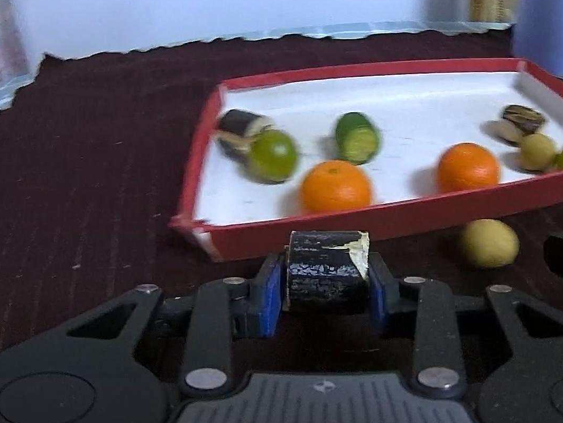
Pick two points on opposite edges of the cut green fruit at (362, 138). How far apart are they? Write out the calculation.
True size ≈ 3.2 cm
Opposite edges: (334, 138), (379, 138)
Apparent size = 379 - 334 = 45 px
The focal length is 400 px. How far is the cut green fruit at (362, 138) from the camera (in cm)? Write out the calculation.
Distance = focal length * true size / apparent size = 400 * 3.2 / 45 = 28.4 cm
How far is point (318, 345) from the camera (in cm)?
16.8
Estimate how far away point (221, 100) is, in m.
0.337
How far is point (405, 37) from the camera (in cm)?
56.0
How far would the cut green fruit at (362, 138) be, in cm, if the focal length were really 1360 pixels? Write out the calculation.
Distance = focal length * true size / apparent size = 1360 * 3.2 / 45 = 96.7 cm
